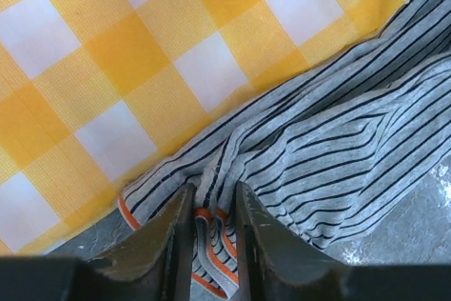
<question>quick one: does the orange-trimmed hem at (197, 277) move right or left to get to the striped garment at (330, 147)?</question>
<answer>right</answer>
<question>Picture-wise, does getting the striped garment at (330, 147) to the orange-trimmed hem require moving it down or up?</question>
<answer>down</answer>
